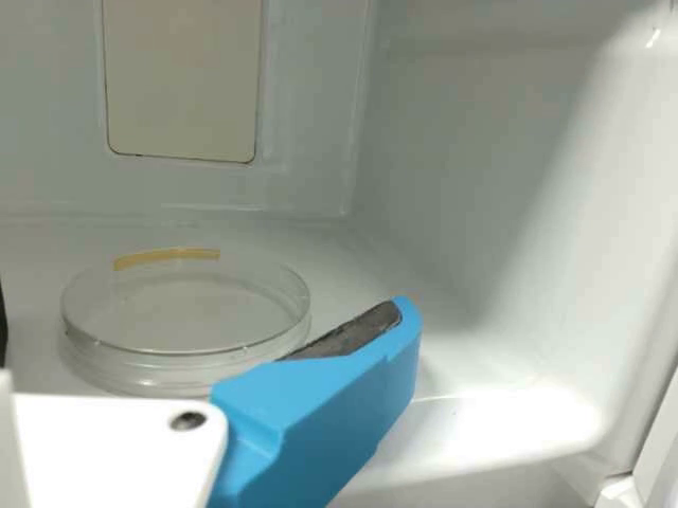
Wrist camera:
How far back from the surface at (x=605, y=139) is the surface at (x=341, y=46) along the optical axis, in cm?
15.2
Quick sanity check: the surface at (x=470, y=20) more than 40 cm out from the camera? True or false?
false
Can you measure the surface at (x=557, y=327) to the surface at (x=341, y=46), in cm?
22.7
